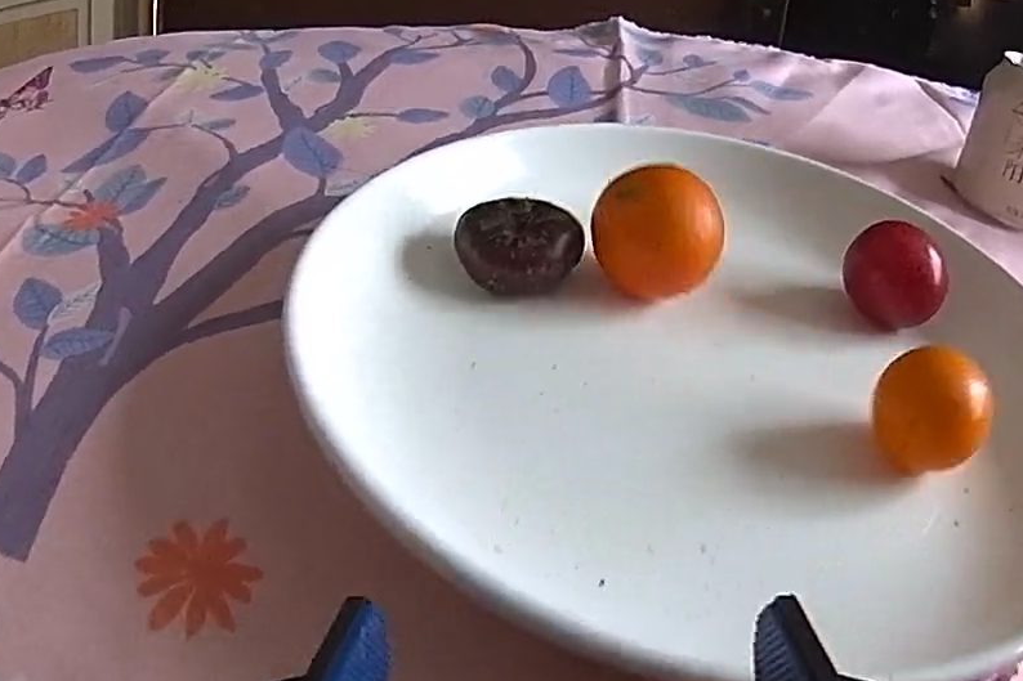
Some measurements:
A point one quarter of the way from the dark fruit at pixel (518, 247) toward the red cherry tomato at pixel (890, 265) lies on which side of the dark fruit at pixel (518, 247), right or left?
(a) right
(b) left
(a)
To put the dark fruit at pixel (518, 247) on the opposite side of the red cherry tomato at pixel (890, 265) in the camera's view, should it be moved right or left?
(a) left
(b) right
(b)
